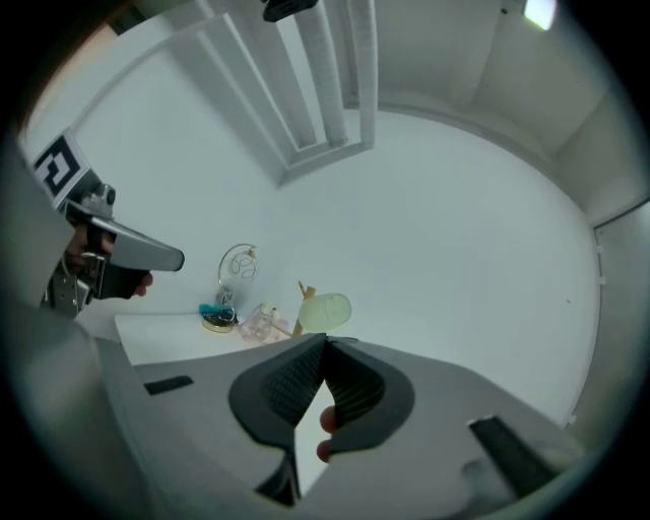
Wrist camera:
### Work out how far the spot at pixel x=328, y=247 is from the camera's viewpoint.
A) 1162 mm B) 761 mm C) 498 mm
B)

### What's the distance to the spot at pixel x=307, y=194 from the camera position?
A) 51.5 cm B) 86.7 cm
B)

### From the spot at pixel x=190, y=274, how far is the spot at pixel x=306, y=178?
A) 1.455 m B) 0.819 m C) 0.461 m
B)

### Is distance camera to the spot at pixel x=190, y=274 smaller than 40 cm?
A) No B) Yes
A)

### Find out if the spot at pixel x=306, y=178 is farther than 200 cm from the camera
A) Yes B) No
B)

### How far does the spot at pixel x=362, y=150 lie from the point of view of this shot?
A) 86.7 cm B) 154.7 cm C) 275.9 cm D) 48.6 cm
A)

